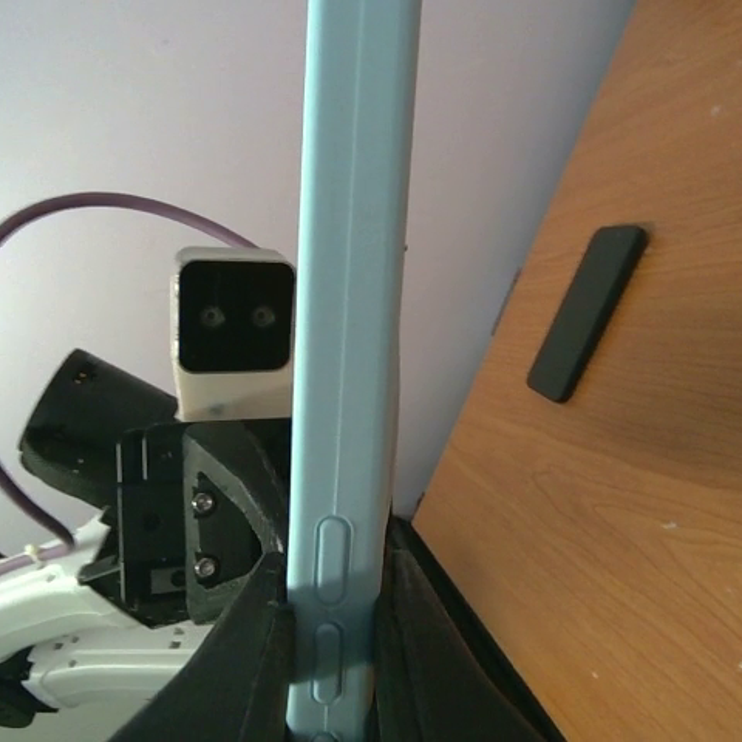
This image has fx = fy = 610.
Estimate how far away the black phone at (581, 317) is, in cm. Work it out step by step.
True span ≈ 14.5 cm
Edge pixels: (543, 394), (627, 225)
Apparent span = √((627 - 543)² + (394 - 225)²) = 189 px
Depth = focal length × true span / apparent span = 610 × 14.5 / 189 = 46.8 cm
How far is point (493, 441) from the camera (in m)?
0.562
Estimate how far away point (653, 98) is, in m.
0.522
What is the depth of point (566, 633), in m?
0.368
